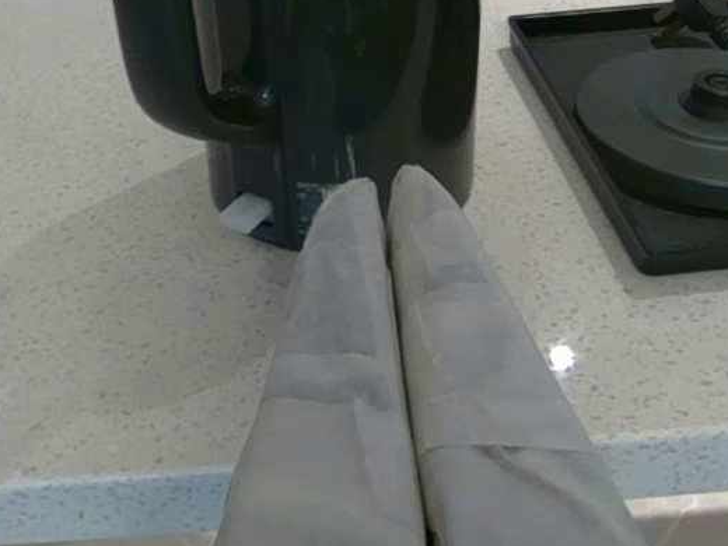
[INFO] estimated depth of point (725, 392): 368 mm
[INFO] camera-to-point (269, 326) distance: 397 mm
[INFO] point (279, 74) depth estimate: 372 mm
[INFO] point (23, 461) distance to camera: 344 mm
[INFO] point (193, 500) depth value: 343 mm
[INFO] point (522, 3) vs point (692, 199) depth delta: 193 mm
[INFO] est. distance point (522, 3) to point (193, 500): 443 mm
